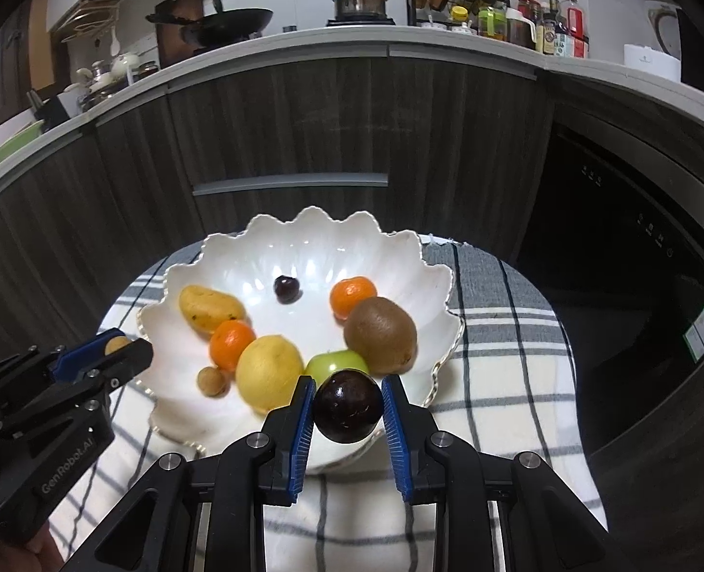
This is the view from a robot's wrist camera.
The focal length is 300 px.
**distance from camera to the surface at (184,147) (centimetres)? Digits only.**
69.3

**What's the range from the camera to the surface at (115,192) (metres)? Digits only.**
0.788

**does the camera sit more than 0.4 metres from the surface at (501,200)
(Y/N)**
Y

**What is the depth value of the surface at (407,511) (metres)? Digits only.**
0.163

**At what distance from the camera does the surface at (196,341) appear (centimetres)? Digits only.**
26.6

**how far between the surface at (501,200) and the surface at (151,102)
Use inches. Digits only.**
40.4

